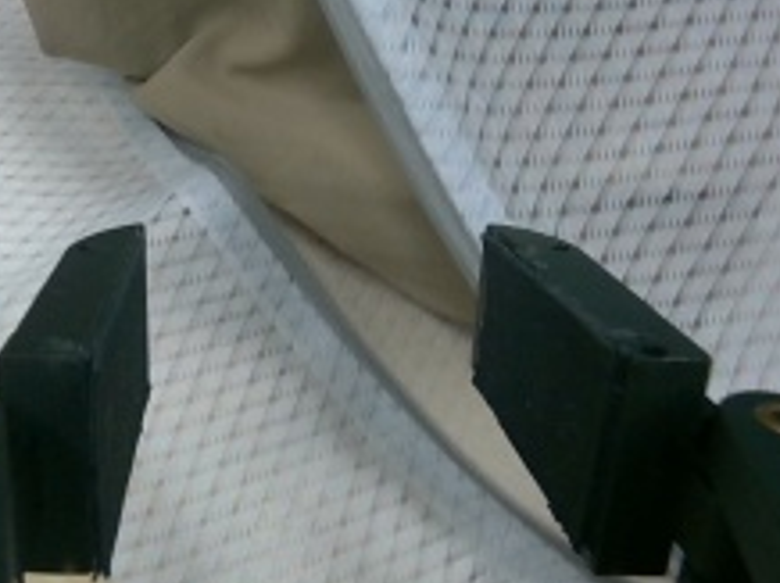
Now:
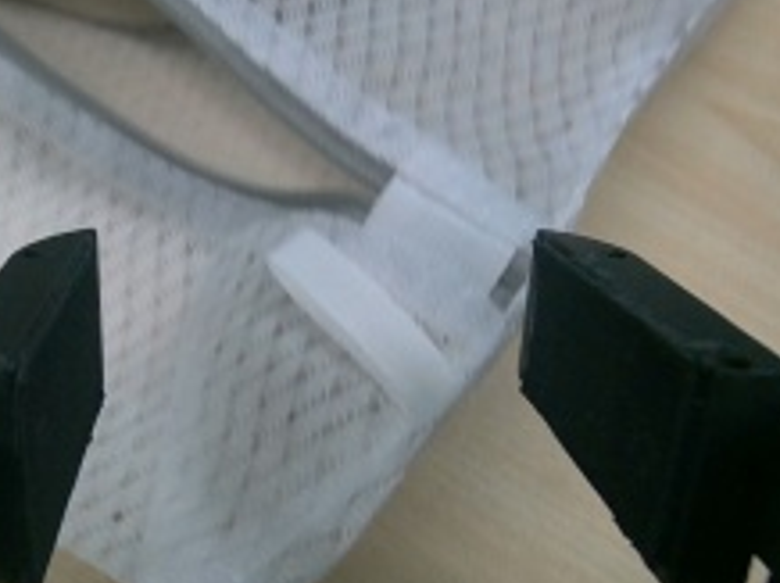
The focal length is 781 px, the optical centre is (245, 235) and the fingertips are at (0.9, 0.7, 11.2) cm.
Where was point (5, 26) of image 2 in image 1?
[329, 287]
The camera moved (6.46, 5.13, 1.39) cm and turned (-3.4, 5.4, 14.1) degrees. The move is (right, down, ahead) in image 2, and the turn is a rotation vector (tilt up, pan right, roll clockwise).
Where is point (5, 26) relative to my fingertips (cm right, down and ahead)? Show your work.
Match in image 1: (329, 287)
Lens distortion: small
With the camera's turn undone = (329, 287) rotated by (3.4, -5.4, -14.1) degrees = (260, 228)
Disparity in x = 260 − 5 = 255 px
Pixels from centre = 260 − 245 = 15 px
Depth = (focal length × move right − pixels from centre × move ahead) / disparity = (781 × 6.46 − 15 × 1.39) / 255 = (5045.26 − 20.85) / 255 = 5024.41 / 255 = 19.7 cm
Right of the camera = (x − centre x) × depth / focal length = (5 − 245) × 19.7 / 781 = -6.1 cm
Down from the camera = (y − centre y) × depth / focal length = (26 − 235) × 19.7 / 781 = -5.3 cm
From the fingertips = (right, down, depth) − fingertips = (-6.1, -5.3, 19.7) − (0.9, 0.7, 11.2) = (-7.0, -6.0, 8.5) cm
Between the fingers? no
